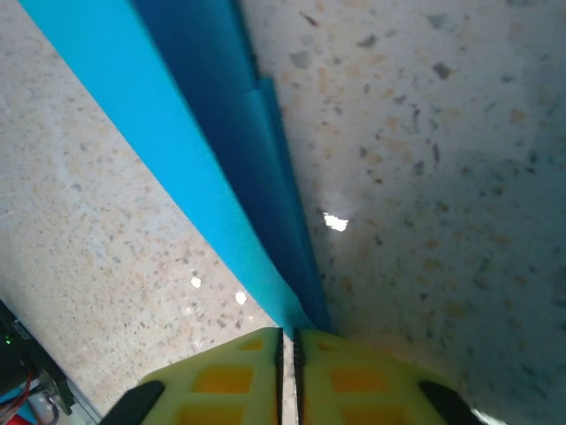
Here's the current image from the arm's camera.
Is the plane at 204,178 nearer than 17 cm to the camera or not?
Yes.

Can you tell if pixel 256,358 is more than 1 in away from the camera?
Yes.

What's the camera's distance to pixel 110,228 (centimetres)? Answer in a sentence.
From the lens, pixel 110,228 is about 15.7 cm away.

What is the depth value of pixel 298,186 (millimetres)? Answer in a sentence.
The estimated depth of pixel 298,186 from the camera is 82 mm.

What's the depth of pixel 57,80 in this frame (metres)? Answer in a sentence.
The distance from the camera to pixel 57,80 is 0.137 m.

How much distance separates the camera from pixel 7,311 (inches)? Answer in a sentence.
The distance between the lens and pixel 7,311 is 17.2 in.

